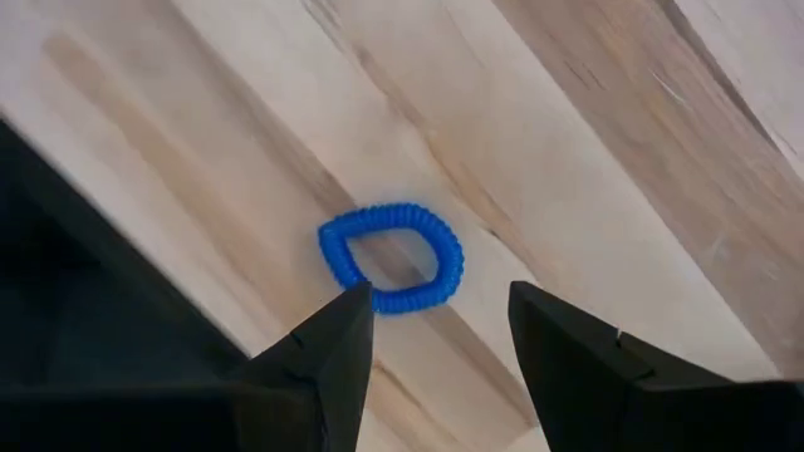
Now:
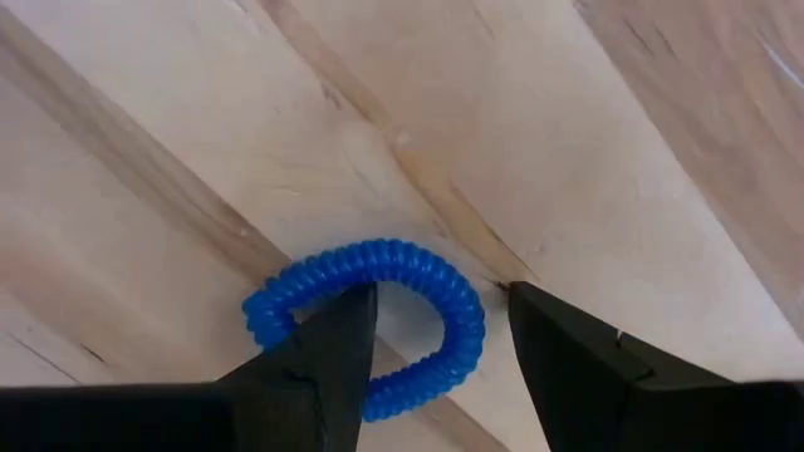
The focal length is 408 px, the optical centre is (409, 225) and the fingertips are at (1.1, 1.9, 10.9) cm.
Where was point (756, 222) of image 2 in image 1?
[670, 199]
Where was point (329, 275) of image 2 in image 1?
[373, 220]
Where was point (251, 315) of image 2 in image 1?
[322, 238]
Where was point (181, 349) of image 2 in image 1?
[277, 255]
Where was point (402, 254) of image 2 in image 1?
[418, 214]
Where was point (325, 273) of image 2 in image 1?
[371, 218]
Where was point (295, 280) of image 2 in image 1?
[352, 220]
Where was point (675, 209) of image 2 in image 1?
[611, 189]
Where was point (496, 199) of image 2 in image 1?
[491, 174]
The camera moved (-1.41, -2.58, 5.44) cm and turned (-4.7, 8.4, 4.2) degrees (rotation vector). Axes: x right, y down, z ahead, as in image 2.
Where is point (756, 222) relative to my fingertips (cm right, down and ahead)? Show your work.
Match in image 1: (670, 199)
Lens distortion: small
With the camera's turn undone = (670, 199) rotated by (4.7, -8.4, -4.2) degrees = (591, 153)
Disparity in x = 591 − 756 = -165 px
Pixels from centre = 591 − 409 = 182 px
Depth = (focal length × move right − pixels from centre × move ahead) / disparity = (408 × (-1.41) − 182 × 5.44) / (-165) = (-575.28 − 990.08) / (-165) = -1565.36 / (-165) = 9.5 cm
Right of the camera ≈ 8.2 cm
Down from the camera ≈ -0.1 cm
From the fingertips = (right, down, depth) − fingertips = (8.2, -0.1, 9.5) − (1.1, 1.9, 10.9) = (7.1, -2.0, -1.4) cm
Between the fingers? no
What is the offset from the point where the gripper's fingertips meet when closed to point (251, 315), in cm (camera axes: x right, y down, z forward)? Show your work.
Match in image 1: (322, 238)
Lens distortion: small
With the camera's turn undone = (322, 238) rotated by (4.7, -8.4, -4.2) degrees = (257, 213)
Disparity in y = 213 − 315 = -102 px
Pixels from centre = 213 − 225 = -12 px
Depth = (focal length × move down − pixels from centre × move ahead) / disparity = (408 × (-2.58) − (-12) × 5.44) / (-102) = (-1052.64 − (-65.28)) / (-102) = -987.36 / (-102) = 9.7 cm
Right of the camera = (x − centre x) × depth / focal length = (251 − 409) × 9.7 / 408 = -3.8 cm
Down from the camera = (y − centre y) × depth / focal length = (315 − 225) × 9.7 / 408 = 2.1 cm
From the fingertips = (right, down, depth) − fingertips = (-3.8, 2.1, 9.7) − (1.1, 1.9, 10.9) = (-4.9, 0.2, -1.2) cm
Between the fingers? maybe
